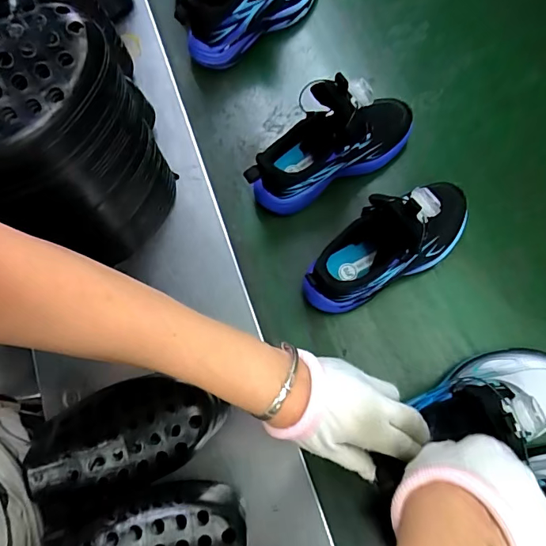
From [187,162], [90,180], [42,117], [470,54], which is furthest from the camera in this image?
[470,54]

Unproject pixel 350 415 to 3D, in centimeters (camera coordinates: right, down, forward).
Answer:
(5.6, 10.2, 31.9)

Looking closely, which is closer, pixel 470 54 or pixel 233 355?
pixel 233 355

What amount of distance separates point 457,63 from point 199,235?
1.317 ft

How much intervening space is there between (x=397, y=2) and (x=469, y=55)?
0.402 ft

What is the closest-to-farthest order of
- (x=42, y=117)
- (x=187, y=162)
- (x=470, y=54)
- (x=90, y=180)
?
1. (x=42, y=117)
2. (x=90, y=180)
3. (x=187, y=162)
4. (x=470, y=54)

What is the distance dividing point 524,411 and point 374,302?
18.7 centimetres

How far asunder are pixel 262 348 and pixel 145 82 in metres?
0.425

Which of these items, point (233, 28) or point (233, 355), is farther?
point (233, 28)

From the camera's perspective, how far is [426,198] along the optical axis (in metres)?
0.390

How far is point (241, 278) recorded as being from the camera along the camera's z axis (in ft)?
1.598

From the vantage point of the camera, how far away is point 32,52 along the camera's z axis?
29.1 centimetres

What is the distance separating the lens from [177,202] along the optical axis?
51.2cm

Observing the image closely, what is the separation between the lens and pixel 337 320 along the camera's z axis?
0.490m

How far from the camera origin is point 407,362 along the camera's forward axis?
1.563ft

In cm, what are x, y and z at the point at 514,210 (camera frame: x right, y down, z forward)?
(28.4, -7.3, 52.0)

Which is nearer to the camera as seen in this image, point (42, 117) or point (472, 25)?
point (42, 117)

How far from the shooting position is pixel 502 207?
0.522 metres

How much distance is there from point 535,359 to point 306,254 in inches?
10.11

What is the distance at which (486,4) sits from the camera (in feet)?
2.049

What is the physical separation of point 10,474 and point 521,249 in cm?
54.1

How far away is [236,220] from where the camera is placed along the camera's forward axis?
20.62 inches

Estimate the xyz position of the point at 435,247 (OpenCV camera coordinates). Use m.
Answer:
(0.171, -0.027, 0.466)
